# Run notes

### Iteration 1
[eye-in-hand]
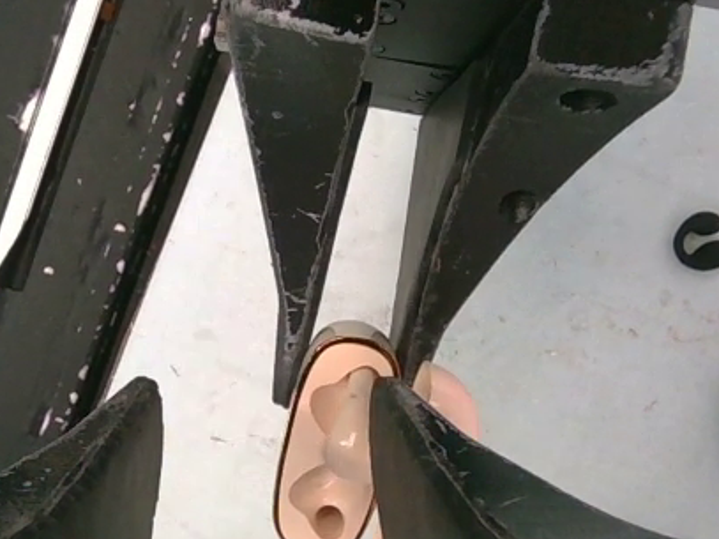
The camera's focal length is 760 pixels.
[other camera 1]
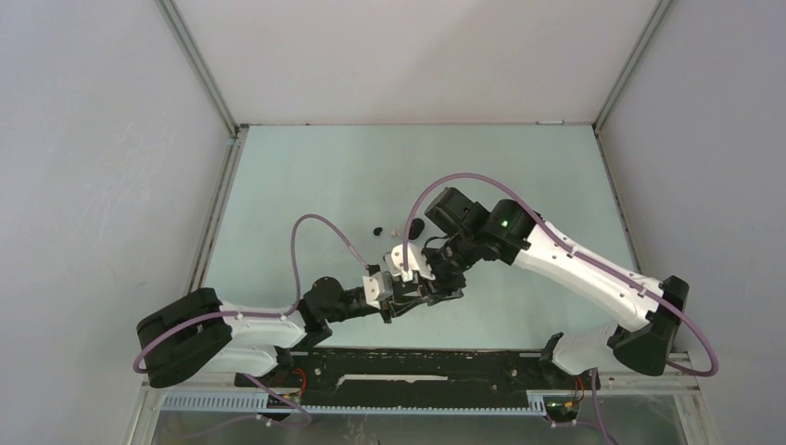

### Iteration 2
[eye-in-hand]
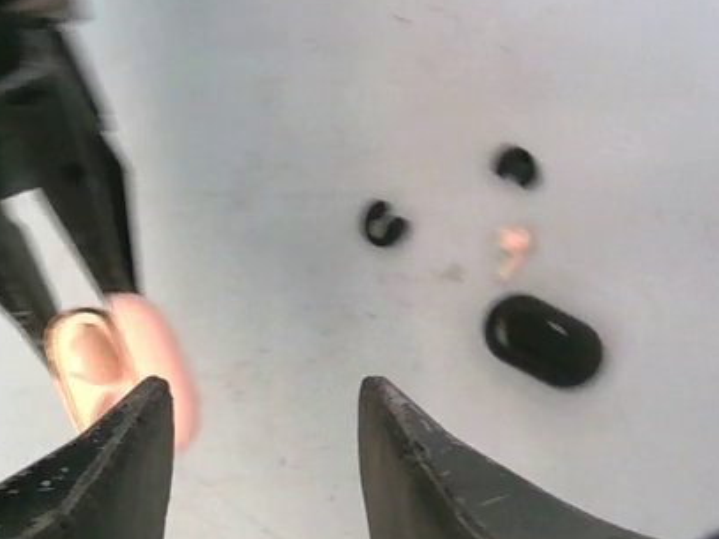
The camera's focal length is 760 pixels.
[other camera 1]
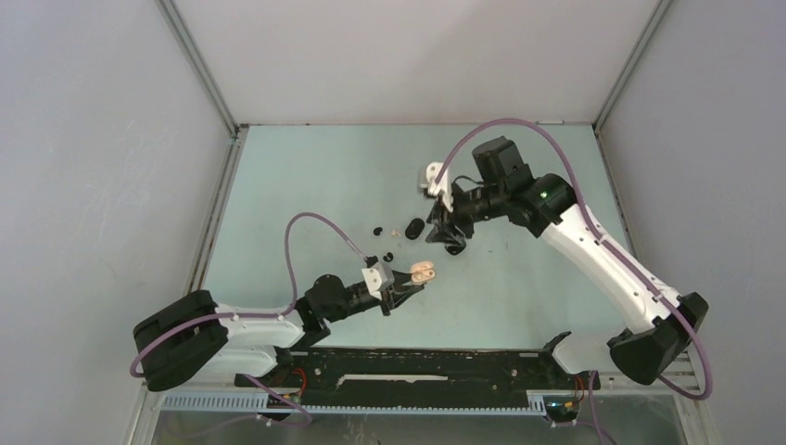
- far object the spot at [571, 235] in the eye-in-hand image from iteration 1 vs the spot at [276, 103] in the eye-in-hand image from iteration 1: The spot at [571, 235] in the eye-in-hand image from iteration 1
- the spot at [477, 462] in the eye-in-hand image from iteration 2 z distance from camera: 10.0 cm
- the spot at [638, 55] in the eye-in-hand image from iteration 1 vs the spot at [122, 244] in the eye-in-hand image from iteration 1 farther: The spot at [122, 244] in the eye-in-hand image from iteration 1
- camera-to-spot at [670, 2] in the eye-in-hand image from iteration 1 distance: 10.8 cm
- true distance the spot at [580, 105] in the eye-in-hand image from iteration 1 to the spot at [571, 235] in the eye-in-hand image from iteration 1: 25.5 cm
